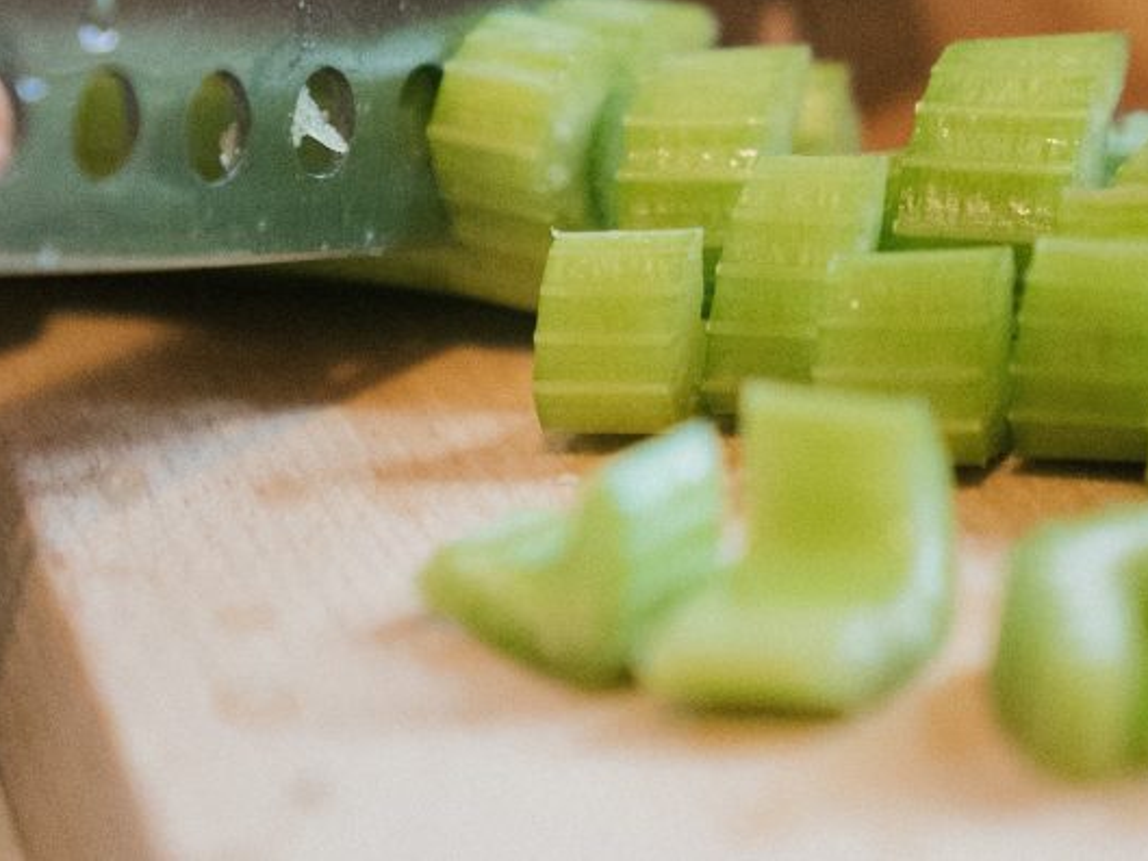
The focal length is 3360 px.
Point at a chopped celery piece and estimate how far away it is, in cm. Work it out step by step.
Pixel: (819, 560)
Edge pixels: (743, 705), (906, 397)
Size in pixels = √((906 − 743)² + (705 − 397)²) = 348 px
Physical size ≈ 3.1 cm
Distance from the camera = focal length × physical size ÷ size in pixels = 3360 × 3.1 ÷ 348 = 29.9 cm
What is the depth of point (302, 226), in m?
0.379
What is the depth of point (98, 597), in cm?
32.9
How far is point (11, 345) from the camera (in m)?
0.403
